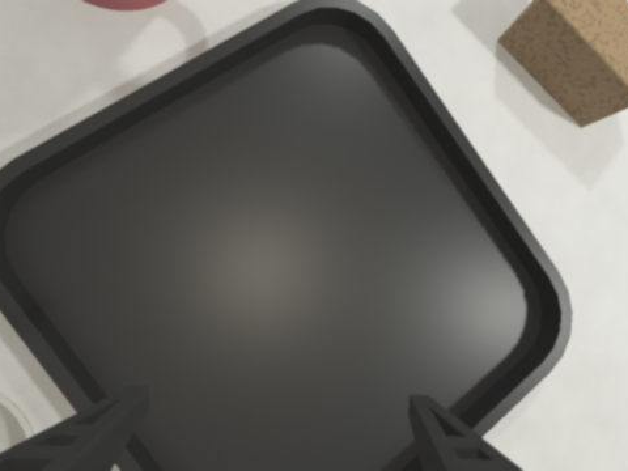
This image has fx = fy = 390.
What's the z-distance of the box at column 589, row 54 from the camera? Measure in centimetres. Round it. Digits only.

23

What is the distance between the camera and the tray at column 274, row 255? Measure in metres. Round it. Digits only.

0.23

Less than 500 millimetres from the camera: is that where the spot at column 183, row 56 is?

yes

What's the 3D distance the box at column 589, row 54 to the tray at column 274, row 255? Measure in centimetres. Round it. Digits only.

23

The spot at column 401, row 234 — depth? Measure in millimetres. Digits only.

246

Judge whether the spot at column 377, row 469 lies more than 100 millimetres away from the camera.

yes

